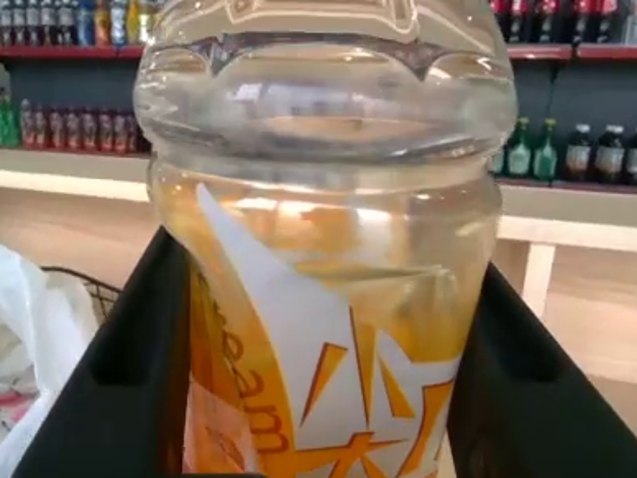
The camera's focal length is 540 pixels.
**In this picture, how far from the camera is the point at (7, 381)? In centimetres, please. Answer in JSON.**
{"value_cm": 47.2}

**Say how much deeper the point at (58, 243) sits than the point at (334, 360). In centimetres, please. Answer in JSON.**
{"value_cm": 60.3}

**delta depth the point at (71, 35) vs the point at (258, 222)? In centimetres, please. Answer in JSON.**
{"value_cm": 175.5}

